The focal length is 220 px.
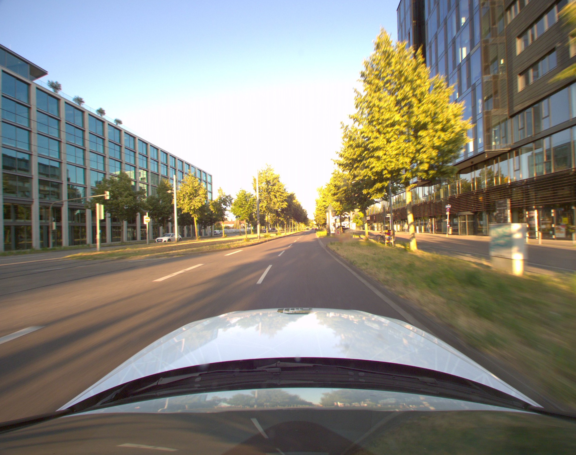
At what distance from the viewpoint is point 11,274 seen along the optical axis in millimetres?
7906

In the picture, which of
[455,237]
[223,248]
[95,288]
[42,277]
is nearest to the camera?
[95,288]

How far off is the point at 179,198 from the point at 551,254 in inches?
1422

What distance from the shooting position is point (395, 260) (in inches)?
305

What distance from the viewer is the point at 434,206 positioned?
104ft

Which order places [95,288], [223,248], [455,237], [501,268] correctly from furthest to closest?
[455,237], [223,248], [501,268], [95,288]

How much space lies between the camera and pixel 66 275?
7491 millimetres

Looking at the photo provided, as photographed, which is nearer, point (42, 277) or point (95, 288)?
point (95, 288)

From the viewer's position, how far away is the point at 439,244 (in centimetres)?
1672

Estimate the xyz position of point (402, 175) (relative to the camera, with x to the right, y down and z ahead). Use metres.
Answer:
(5.36, -2.43, 10.50)

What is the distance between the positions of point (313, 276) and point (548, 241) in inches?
756

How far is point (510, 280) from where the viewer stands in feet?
16.6

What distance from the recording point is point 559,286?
4449mm

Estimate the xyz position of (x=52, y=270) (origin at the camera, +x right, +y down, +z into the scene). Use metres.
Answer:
(-9.36, 1.70, 8.41)

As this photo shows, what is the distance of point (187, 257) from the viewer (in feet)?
38.8

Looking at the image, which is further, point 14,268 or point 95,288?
point 14,268

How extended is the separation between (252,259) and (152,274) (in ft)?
13.9

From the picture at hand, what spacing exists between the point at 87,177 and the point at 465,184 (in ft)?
229

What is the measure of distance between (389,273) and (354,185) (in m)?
15.1

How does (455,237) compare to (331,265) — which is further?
(455,237)

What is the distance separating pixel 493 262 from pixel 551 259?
5531mm

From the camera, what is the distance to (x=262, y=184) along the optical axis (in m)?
30.7

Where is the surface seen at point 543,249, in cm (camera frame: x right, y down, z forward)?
(1382, 127, 1183)
